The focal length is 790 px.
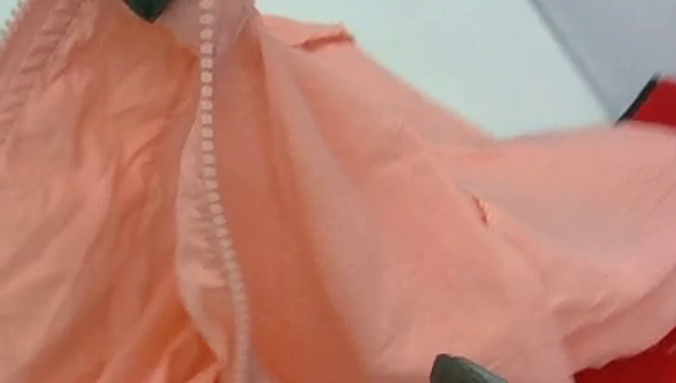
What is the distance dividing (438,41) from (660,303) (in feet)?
1.260

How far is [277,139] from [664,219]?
0.233 m

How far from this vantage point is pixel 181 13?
209 mm

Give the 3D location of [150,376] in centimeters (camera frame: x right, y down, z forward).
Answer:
(-6.9, 6.8, 27.8)

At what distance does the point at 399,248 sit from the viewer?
0.284m

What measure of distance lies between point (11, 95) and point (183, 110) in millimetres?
51

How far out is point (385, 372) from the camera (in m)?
0.281

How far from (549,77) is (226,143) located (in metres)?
0.542

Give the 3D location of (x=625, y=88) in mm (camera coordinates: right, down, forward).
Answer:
(241, -85, 733)

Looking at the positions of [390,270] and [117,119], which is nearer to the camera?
[117,119]

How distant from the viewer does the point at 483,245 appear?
0.965 ft

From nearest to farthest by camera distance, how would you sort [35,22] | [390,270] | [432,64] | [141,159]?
[35,22], [141,159], [390,270], [432,64]

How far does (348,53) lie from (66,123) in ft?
1.222

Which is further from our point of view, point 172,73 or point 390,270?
point 390,270

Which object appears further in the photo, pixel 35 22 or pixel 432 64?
pixel 432 64

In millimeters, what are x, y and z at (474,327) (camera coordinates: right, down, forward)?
(48, 49, 291)

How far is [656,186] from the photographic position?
413 mm

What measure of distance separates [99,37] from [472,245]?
149 millimetres

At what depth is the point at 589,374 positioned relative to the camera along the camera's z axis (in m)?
0.399

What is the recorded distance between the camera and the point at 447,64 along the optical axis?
690 millimetres

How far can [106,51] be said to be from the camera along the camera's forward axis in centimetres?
22.7

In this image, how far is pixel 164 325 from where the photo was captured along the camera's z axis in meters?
0.276

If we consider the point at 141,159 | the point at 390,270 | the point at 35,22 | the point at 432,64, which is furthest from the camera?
the point at 432,64
